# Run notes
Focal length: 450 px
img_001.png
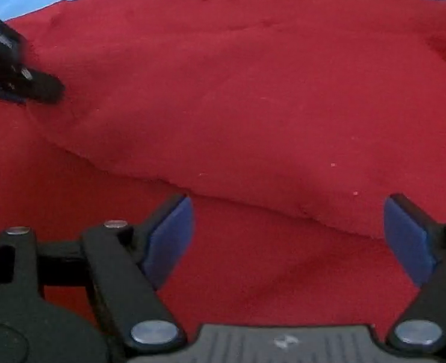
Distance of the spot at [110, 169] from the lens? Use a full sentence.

From the viewpoint of this photo, the spot at [110, 169] is 0.250 m away.

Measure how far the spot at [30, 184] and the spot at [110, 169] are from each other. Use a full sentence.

From the spot at [30, 184] to the spot at [110, 169] it is 0.056 m.

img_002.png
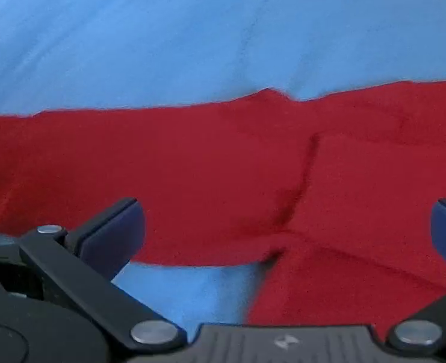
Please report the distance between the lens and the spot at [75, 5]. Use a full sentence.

Looking through the camera, the spot at [75, 5] is about 0.519 m away.

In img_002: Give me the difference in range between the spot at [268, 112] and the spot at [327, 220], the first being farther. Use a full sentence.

How much farther the spot at [268, 112] is than the spot at [327, 220] from the camera: 0.074 m.

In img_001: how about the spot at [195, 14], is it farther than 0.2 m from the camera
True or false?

true

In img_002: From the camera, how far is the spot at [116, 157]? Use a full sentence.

The z-distance from the camera to the spot at [116, 157] is 0.369 m.

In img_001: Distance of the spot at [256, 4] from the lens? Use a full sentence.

Measured from the camera, the spot at [256, 4] is 0.321 m away.

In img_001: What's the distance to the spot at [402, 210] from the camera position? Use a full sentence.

The spot at [402, 210] appears at a camera distance of 0.114 m.

